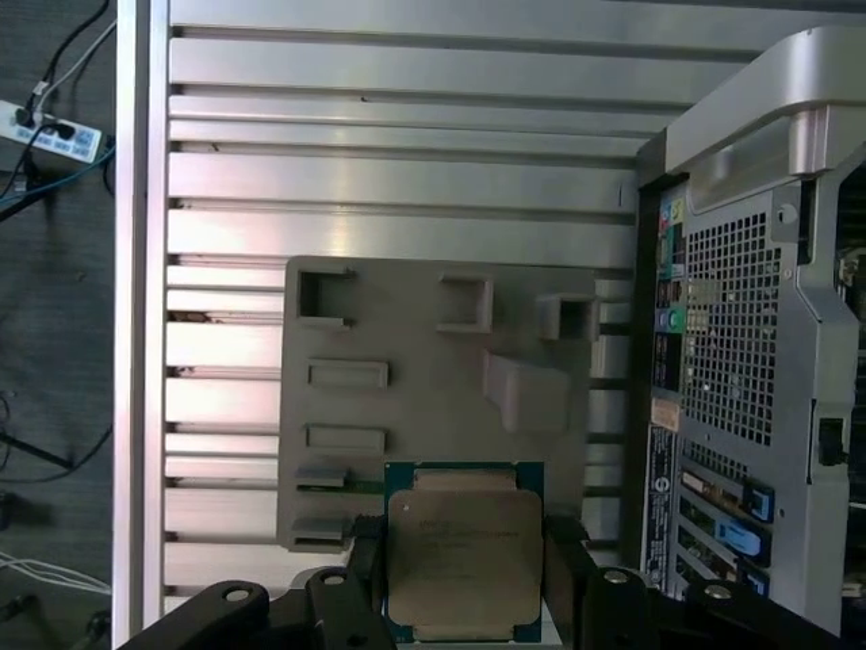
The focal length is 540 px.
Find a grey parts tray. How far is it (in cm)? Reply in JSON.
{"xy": [420, 362], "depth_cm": 37.5}
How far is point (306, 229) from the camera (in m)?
0.38
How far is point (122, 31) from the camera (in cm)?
36.7
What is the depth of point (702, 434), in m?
0.30
